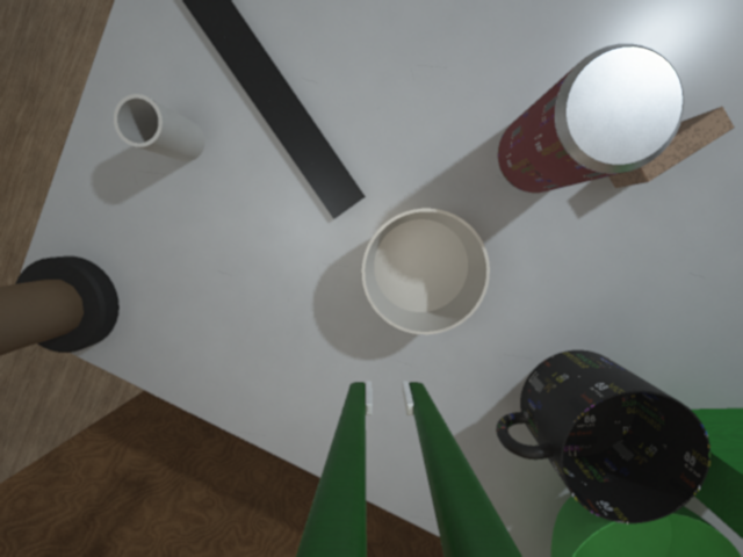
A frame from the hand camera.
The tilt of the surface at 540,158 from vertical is 0°.
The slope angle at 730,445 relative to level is 90°.
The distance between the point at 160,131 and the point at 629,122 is 29.9 cm.
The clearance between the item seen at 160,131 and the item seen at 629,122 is 25.5 cm.
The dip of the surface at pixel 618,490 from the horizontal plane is 90°.
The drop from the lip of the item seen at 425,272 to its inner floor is 4.7 cm.
